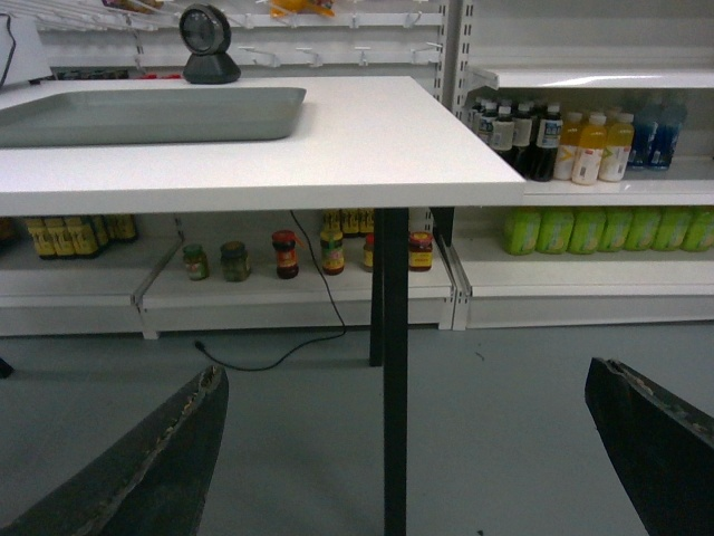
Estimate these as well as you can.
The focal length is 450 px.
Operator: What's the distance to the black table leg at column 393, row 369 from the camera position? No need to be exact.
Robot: I'd estimate 70cm.
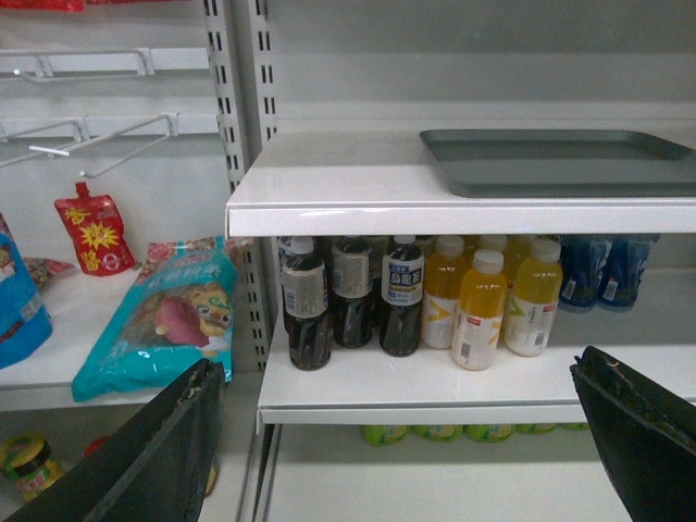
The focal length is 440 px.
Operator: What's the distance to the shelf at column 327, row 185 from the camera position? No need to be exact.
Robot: I'd estimate 52cm.
